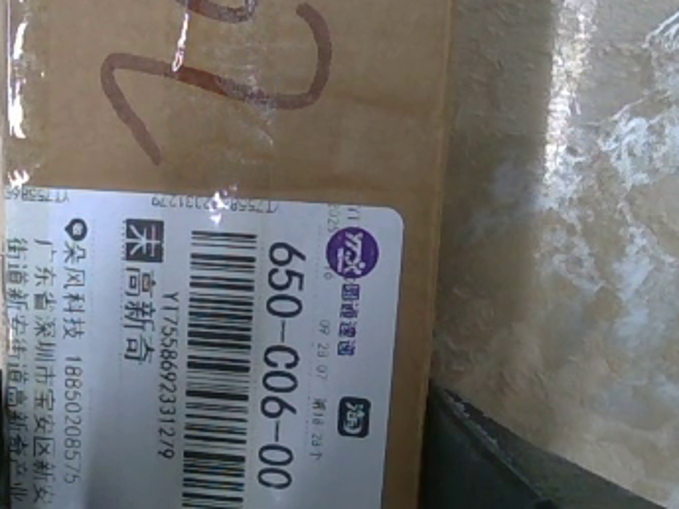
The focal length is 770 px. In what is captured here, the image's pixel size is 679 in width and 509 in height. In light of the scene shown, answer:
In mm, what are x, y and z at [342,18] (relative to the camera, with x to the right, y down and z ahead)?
(0, -36, 117)

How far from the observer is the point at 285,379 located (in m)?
0.121

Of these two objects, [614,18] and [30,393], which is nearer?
[30,393]

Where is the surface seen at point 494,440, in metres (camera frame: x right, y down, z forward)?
(0.021, 0.026, 0.110)

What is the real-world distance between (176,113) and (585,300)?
0.105m

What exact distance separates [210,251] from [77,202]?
2.3 centimetres

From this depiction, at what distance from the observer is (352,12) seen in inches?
4.62

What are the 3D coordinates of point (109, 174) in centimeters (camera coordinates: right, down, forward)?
(-3.7, -1.3, 12.0)

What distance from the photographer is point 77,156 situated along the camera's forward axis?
0.119 metres

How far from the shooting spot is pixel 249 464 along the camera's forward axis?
0.400 ft

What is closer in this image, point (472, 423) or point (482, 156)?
point (472, 423)

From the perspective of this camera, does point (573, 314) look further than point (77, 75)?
Yes

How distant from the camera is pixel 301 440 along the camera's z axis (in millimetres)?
122

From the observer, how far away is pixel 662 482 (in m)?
0.176

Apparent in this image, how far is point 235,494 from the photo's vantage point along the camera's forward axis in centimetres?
12.2

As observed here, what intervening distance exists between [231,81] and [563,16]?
8.9cm

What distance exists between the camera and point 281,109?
0.390 feet

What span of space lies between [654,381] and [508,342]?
0.032 metres

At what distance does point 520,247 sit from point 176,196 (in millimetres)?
92

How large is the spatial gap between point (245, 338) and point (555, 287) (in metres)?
0.087

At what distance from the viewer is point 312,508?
12.3 centimetres
